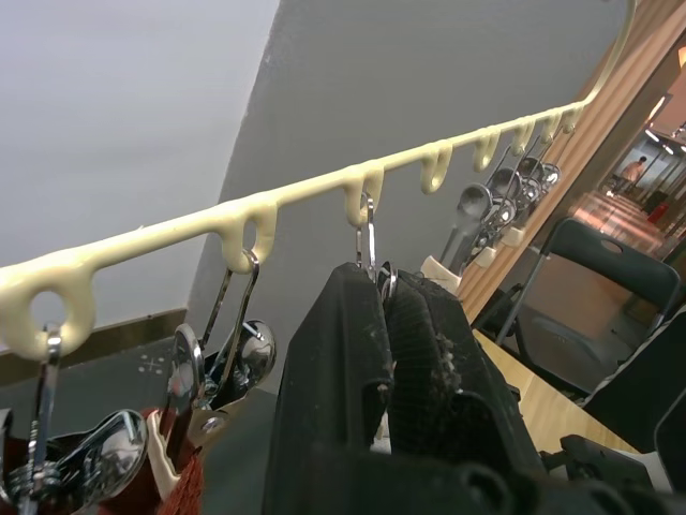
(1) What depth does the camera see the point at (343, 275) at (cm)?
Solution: 8.6
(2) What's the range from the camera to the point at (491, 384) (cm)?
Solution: 6.5
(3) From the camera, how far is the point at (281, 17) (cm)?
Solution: 78.2
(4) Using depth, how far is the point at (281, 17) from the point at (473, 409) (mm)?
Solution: 875
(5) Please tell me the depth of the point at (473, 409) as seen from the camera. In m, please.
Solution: 0.063
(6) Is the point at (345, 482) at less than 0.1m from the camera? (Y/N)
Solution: Y.
